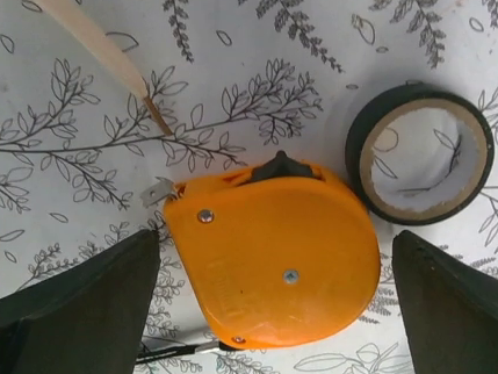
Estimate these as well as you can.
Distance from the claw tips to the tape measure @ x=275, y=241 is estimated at 2.2 centimetres.
